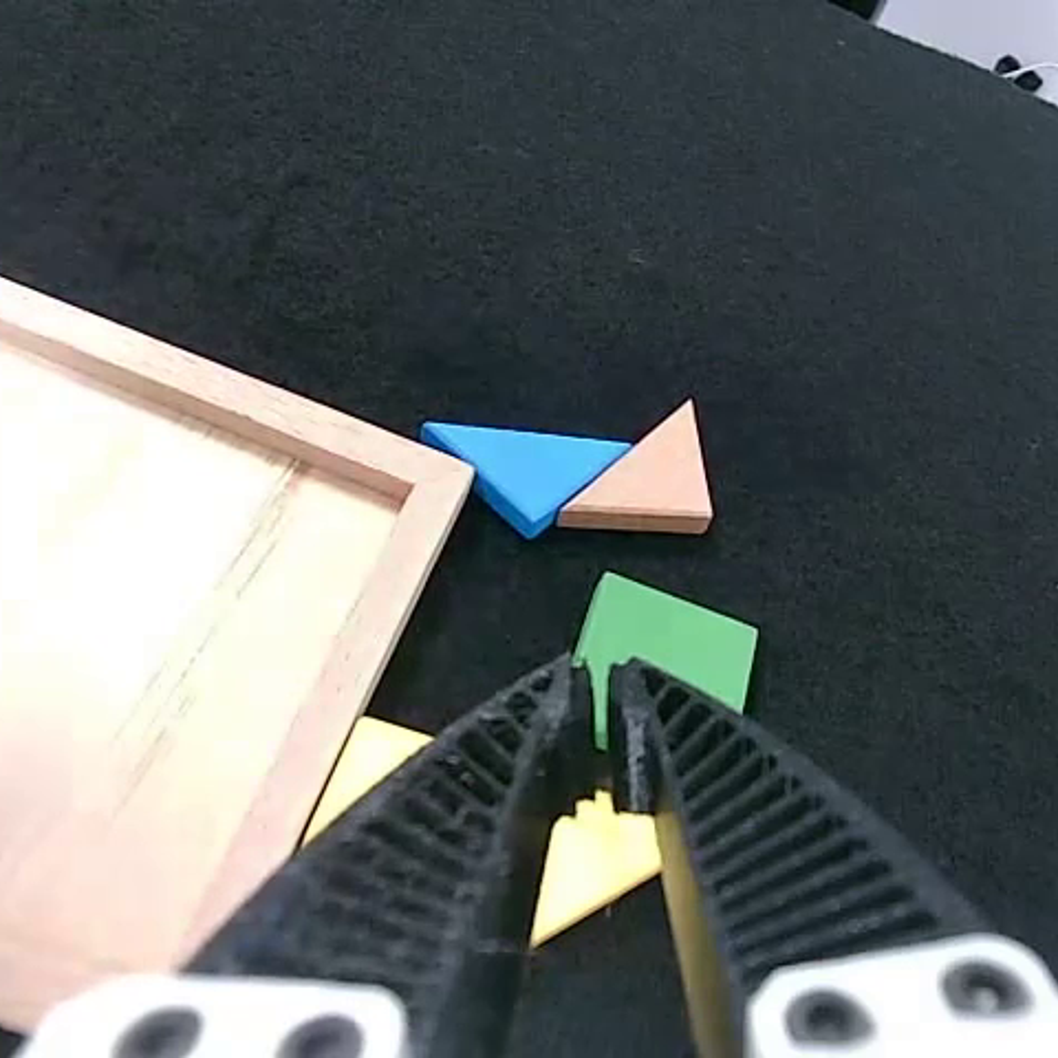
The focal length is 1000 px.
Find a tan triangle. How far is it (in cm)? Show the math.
Location: (651, 490)
Endpoints: (621, 459), (686, 534)
Size in the image = sqrt((686 - 621)^2 + (534 - 459)^2) = 99 px
Physical size: about 2.2 cm
Distance from the camera = focal length * physical size / size in the image = 1000 * 2.2 / 99 = 22.2 cm
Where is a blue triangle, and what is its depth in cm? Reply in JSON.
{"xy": [516, 466], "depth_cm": 20.9}
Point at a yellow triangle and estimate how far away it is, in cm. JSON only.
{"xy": [587, 860], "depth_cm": 17.8}
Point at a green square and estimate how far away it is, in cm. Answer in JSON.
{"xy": [675, 638], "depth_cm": 19.6}
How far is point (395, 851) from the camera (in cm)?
9.8
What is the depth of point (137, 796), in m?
0.164
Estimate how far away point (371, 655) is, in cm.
18.4
